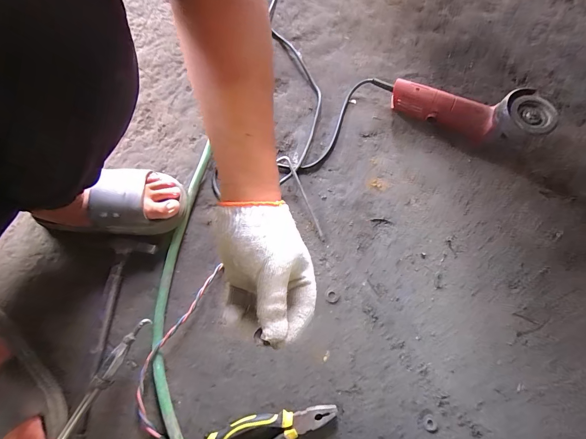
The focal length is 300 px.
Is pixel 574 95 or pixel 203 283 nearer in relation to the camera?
pixel 203 283

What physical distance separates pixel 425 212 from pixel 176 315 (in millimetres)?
488

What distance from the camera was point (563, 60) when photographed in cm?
66.3

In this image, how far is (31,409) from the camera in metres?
0.436

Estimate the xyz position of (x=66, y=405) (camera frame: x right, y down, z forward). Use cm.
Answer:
(-34.2, 28.1, 45.8)

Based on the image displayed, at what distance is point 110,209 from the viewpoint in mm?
498

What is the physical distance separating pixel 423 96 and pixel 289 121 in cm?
26.6

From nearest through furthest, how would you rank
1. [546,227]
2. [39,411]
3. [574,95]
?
[39,411] → [546,227] → [574,95]

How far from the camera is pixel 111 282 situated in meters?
0.513

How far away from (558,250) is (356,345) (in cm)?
41.2

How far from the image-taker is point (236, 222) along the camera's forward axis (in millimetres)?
277

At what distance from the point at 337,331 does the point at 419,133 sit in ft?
1.368

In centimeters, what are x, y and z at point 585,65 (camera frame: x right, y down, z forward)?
(63.8, -33.7, 66.3)

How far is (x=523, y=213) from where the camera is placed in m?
0.575

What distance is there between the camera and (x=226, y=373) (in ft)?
1.590

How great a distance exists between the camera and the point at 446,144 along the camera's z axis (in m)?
0.603

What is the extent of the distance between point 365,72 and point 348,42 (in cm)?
9.4

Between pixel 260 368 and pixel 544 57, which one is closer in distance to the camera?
pixel 260 368

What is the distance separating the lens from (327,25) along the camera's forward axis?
2.318 ft

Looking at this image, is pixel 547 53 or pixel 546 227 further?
pixel 547 53

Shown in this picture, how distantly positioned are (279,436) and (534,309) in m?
0.477

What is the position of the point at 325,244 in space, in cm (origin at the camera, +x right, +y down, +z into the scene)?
(6.0, 4.6, 56.1)

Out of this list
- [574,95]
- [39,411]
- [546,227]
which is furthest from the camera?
[574,95]
